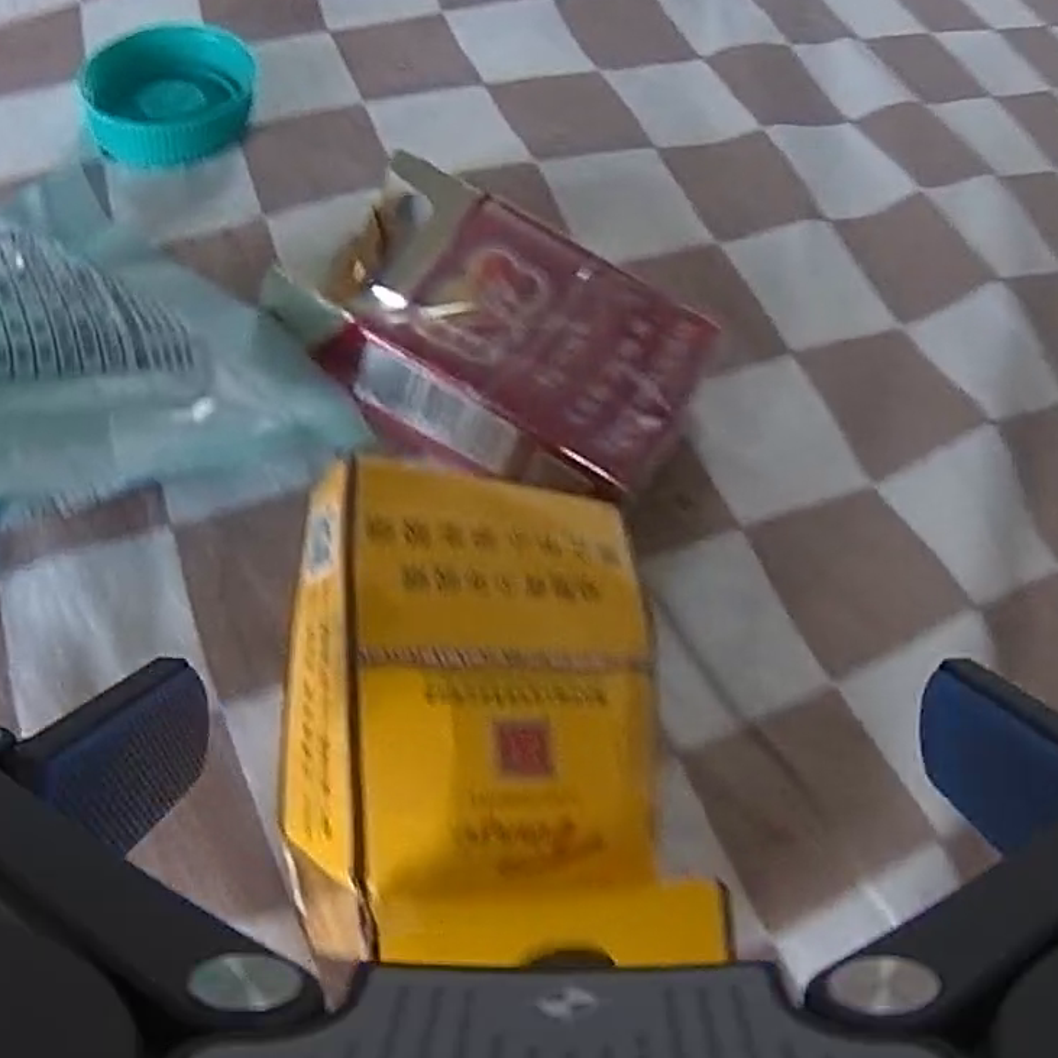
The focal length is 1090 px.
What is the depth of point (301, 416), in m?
0.201
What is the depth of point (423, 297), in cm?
22.4
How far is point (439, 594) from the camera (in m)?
0.170
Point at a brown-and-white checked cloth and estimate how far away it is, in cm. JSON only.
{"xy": [856, 55], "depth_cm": 35.9}
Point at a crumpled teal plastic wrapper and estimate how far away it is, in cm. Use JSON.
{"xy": [47, 346], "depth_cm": 16.5}
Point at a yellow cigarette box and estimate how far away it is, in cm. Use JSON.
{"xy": [471, 665], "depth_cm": 16.5}
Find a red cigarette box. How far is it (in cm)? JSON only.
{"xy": [552, 346], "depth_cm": 22.3}
